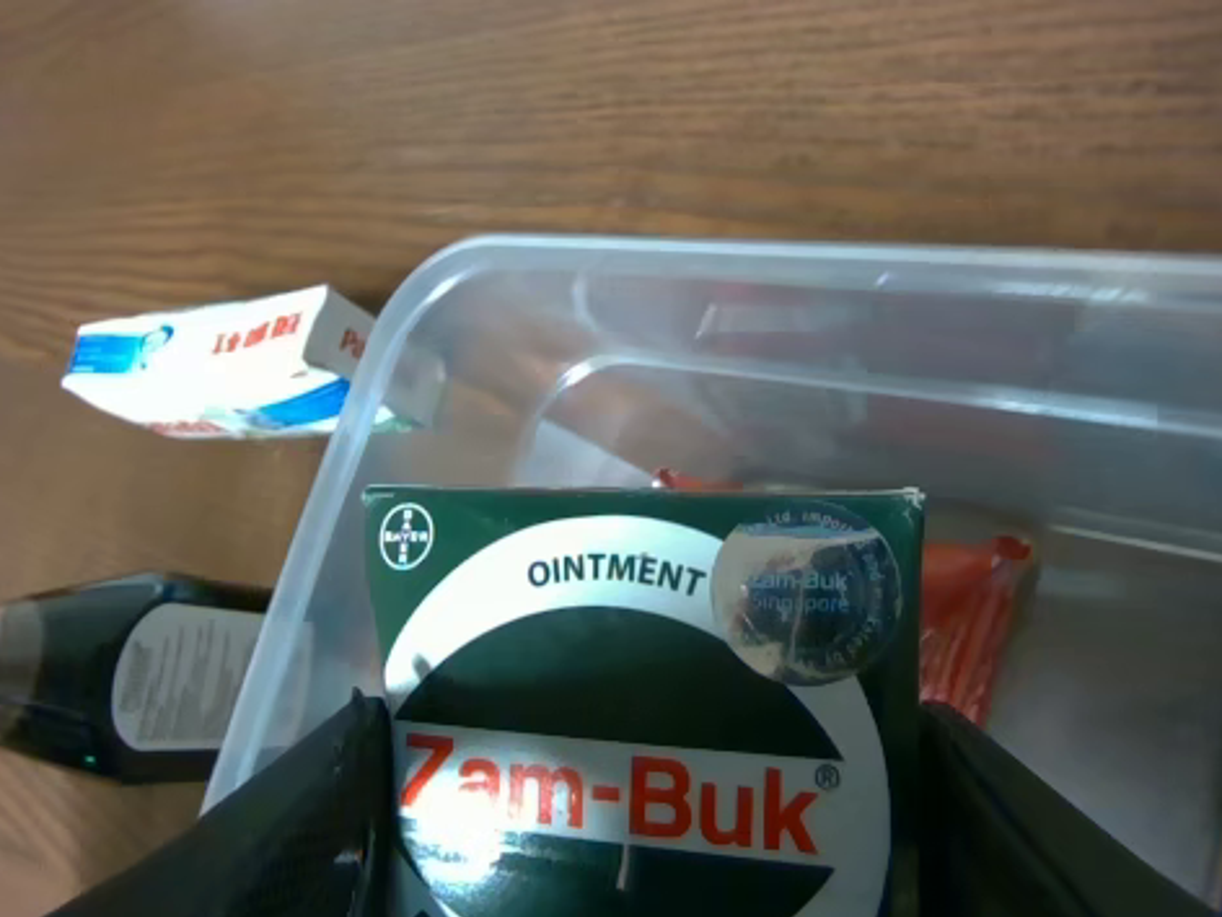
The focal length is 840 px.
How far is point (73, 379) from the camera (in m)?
0.276
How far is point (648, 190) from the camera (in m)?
0.244
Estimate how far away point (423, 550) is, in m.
0.089
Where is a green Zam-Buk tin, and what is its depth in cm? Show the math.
Location: (651, 643)
Endpoints: (392, 709), (915, 709)
Apparent size = 915 - 392 = 523 px
True size ≈ 5.3 cm
Distance = focal length · true size / apparent size = 840 · 5.3 / 523 = 8.5 cm
